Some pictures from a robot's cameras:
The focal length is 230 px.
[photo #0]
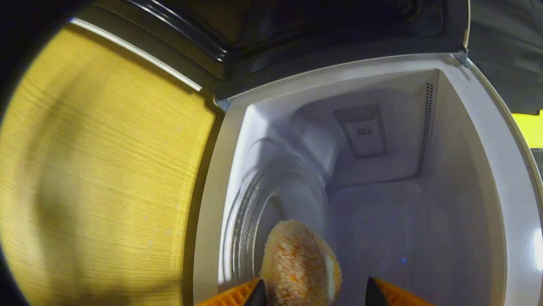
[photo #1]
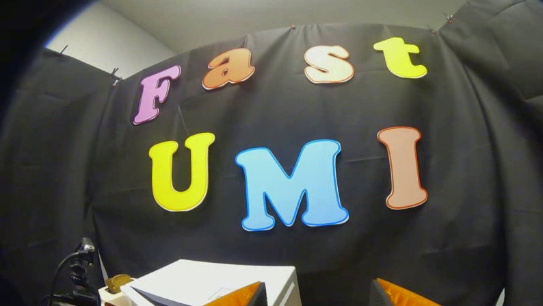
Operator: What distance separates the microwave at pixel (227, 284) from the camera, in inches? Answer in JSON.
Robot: {"value_in": 16.1}
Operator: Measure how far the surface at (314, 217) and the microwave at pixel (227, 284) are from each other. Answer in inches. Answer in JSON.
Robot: {"value_in": 13.8}
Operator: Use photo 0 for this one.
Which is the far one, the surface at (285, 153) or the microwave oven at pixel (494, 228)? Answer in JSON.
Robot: {"value": "surface at (285, 153)"}
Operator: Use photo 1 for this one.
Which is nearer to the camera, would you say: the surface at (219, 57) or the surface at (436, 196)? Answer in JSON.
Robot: {"value": "surface at (436, 196)"}
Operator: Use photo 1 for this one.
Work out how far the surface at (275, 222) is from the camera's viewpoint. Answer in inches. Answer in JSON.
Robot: {"value_in": 26.1}
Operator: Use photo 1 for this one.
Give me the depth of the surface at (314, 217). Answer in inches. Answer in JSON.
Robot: {"value_in": 25.0}
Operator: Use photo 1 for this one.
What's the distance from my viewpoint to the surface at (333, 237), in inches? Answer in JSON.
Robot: {"value_in": 23.8}
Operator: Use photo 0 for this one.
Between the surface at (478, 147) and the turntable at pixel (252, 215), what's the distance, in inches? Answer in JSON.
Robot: {"value_in": 6.6}
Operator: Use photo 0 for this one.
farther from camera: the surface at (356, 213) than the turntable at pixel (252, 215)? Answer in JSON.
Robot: {"value": true}
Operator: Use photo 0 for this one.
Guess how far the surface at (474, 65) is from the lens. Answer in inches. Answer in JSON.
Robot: {"value_in": 3.9}
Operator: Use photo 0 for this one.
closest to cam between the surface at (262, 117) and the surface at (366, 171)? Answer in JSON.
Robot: {"value": "surface at (262, 117)"}
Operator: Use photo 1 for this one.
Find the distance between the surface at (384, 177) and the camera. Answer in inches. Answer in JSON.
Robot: {"value_in": 24.1}
